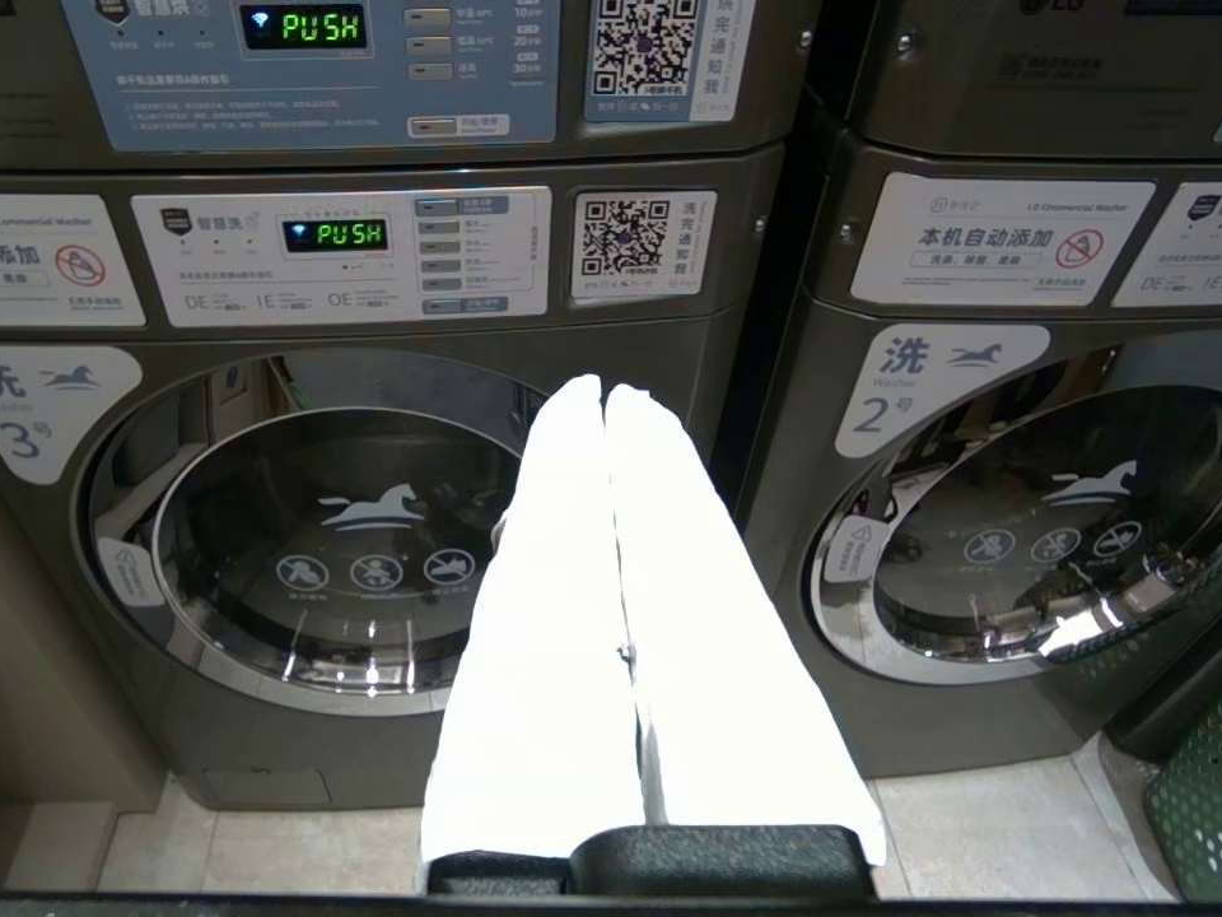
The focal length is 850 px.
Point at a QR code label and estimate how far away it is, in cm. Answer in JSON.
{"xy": [642, 227], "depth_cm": 60.3}
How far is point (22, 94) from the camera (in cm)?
49.7
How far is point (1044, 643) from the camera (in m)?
1.04
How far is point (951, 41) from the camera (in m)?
0.53
